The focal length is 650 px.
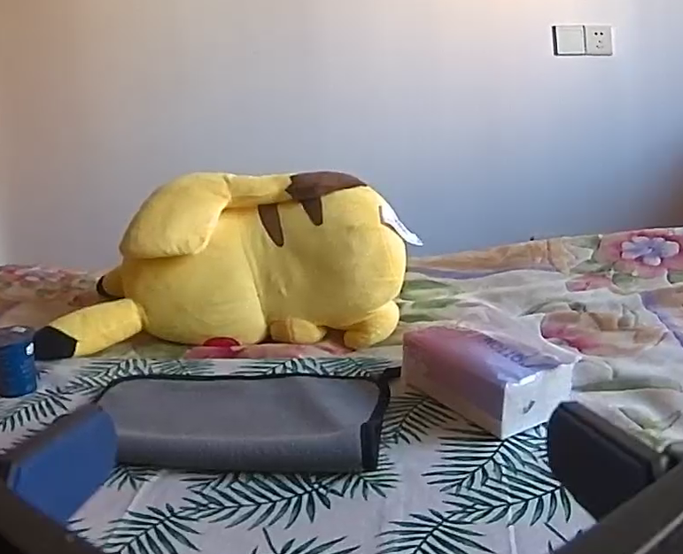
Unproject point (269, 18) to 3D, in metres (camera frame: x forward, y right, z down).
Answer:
(1.695, -0.196, -0.708)

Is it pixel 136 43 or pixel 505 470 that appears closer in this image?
pixel 505 470

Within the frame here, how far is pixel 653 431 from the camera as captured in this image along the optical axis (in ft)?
1.770

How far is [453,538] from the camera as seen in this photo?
1.346ft

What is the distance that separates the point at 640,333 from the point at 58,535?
0.799 meters

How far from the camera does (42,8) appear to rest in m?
1.736

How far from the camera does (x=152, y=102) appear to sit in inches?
70.49

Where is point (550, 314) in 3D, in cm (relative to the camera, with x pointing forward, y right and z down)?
(83.1, 27.4, 5.0)

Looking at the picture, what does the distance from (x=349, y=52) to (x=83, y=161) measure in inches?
33.76

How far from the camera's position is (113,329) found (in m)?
0.784

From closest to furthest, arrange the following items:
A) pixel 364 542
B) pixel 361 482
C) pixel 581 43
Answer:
pixel 364 542 < pixel 361 482 < pixel 581 43

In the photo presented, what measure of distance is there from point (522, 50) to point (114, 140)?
1.191 metres

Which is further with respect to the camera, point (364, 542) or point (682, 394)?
point (682, 394)

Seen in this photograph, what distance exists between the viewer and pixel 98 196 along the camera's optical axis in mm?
1890

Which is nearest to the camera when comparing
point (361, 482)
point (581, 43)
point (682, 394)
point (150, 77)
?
point (361, 482)

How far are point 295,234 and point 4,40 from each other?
1.544 m

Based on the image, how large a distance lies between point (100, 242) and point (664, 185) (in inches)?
66.25

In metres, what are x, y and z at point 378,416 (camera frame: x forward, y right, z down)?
(0.563, 0.032, 0.121)

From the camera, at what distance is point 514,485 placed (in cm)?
46.6

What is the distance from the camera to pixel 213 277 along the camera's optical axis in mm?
803

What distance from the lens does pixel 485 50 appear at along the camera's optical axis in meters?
1.658

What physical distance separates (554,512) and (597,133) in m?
1.478

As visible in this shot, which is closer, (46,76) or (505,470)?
(505,470)
